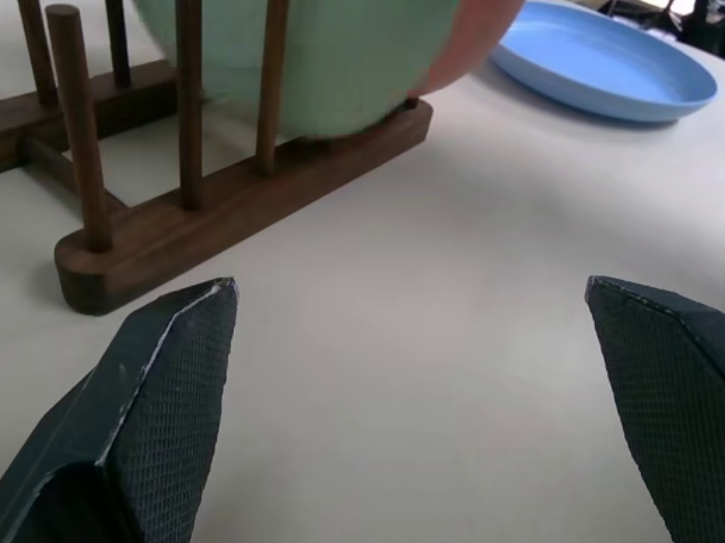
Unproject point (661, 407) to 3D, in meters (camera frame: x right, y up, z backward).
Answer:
(0.043, -0.020, -0.079)

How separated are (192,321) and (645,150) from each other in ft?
1.22

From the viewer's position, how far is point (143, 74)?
27.1 centimetres

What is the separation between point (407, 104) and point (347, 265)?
11.5 centimetres

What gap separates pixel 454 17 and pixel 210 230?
116 millimetres

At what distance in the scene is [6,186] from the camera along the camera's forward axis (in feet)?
0.72

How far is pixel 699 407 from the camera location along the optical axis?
0.231ft

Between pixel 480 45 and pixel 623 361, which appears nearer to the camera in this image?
pixel 623 361

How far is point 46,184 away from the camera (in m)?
0.23

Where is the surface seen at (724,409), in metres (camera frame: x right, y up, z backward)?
(0.043, -0.016, -0.066)

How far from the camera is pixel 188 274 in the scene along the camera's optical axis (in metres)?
0.21

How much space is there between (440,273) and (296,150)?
85 mm

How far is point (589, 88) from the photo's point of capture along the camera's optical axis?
369 millimetres

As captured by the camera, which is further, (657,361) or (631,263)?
(631,263)

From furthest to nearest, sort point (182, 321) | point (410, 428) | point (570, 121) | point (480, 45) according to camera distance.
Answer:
point (570, 121), point (480, 45), point (410, 428), point (182, 321)

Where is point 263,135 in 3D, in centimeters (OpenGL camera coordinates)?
(-3.9, 5.4, -21.8)

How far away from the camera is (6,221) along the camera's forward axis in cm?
20.6

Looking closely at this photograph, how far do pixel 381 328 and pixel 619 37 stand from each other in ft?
1.48

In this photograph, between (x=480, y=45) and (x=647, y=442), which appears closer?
(x=647, y=442)

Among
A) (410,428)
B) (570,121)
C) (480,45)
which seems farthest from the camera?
(570,121)

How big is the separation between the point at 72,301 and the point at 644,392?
17.0cm

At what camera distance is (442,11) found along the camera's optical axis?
0.18 metres

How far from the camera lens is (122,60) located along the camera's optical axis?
0.26m
